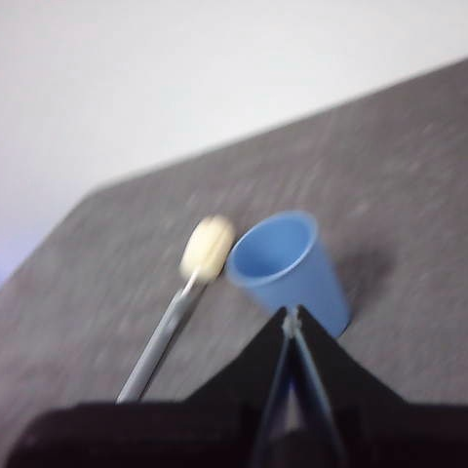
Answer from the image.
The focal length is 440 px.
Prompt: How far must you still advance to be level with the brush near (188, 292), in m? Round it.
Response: Around 0.36 m forward.

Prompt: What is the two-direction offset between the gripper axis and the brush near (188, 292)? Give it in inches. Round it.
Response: You'd move 5 in to the left and 7 in down.

